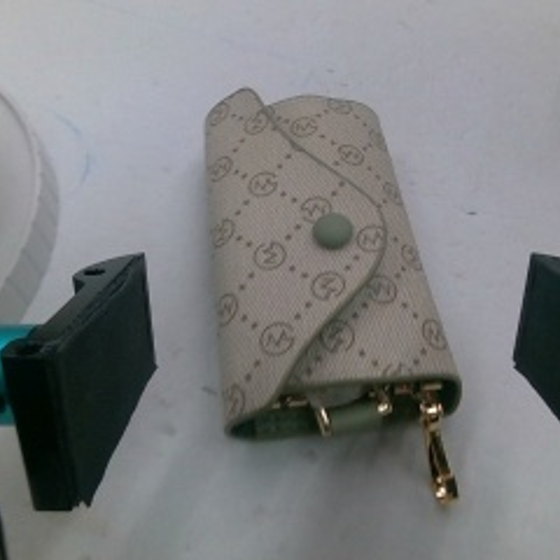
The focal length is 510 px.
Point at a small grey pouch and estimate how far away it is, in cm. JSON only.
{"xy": [334, 353], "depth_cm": 12.0}
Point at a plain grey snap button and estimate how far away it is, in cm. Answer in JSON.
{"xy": [332, 227], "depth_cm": 13.2}
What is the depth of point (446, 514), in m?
0.127
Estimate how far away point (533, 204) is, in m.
0.184
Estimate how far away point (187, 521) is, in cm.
12.3
